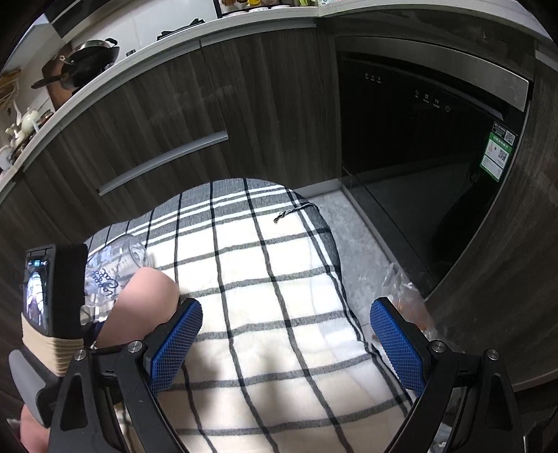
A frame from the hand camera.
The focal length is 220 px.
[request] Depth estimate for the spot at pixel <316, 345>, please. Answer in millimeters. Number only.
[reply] 179
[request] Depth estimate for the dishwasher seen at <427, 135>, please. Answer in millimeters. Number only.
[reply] 347
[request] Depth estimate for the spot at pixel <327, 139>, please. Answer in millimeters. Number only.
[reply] 807
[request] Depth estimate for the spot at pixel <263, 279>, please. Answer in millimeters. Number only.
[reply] 237
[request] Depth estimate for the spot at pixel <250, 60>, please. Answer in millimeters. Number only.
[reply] 546
